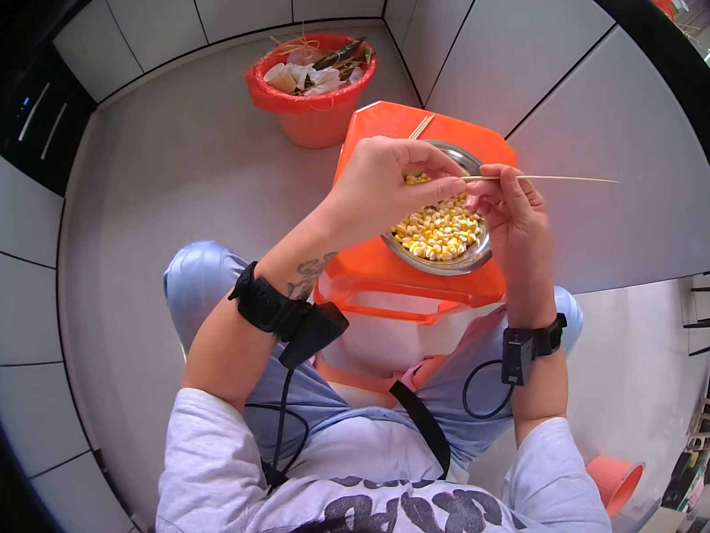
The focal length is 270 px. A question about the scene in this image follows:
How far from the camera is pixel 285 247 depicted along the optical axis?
0.208m

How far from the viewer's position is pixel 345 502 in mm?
190

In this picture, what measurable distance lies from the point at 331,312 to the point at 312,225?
0.245ft

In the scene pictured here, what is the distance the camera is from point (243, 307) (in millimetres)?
207

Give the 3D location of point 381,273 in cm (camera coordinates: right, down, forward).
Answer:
(3.3, 0.9, 34.1)

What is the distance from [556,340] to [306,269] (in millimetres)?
284

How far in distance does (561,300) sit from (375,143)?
0.338 metres

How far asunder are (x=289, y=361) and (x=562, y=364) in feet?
1.027

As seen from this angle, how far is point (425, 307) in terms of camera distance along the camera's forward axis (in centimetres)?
83.1

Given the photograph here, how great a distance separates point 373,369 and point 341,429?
1.359 ft

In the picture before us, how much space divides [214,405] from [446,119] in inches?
19.52

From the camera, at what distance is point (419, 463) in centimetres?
29.4

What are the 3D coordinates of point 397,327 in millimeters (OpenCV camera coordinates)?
(128, 184, 806)

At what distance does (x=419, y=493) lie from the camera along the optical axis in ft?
0.718

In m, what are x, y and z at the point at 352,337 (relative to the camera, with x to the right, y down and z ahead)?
(-0.011, 0.209, 0.796)

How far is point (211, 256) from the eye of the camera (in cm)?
26.4

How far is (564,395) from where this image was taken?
0.804 ft

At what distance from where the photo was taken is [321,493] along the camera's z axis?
0.197 metres
